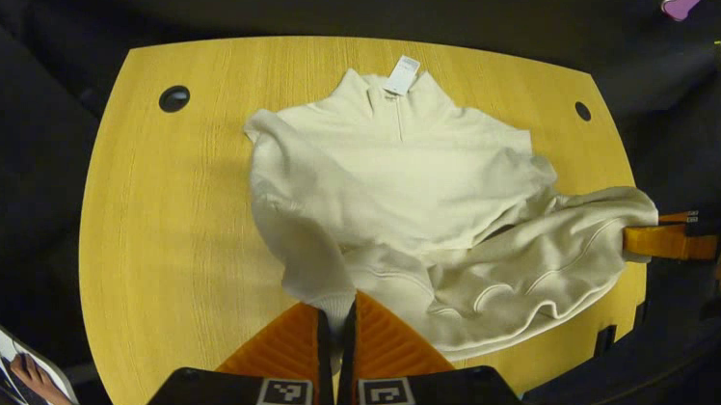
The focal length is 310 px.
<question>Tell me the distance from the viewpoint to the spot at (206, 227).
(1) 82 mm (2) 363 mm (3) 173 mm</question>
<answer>2</answer>
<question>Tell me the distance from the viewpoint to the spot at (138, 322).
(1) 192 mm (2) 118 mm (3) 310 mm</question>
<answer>3</answer>
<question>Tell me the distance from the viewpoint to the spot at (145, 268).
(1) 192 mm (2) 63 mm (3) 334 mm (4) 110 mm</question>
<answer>3</answer>
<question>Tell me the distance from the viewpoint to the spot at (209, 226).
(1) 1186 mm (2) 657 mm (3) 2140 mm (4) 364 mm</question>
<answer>4</answer>
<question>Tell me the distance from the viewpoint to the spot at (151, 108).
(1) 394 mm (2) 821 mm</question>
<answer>1</answer>
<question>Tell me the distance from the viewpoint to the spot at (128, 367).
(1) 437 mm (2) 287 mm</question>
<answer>2</answer>
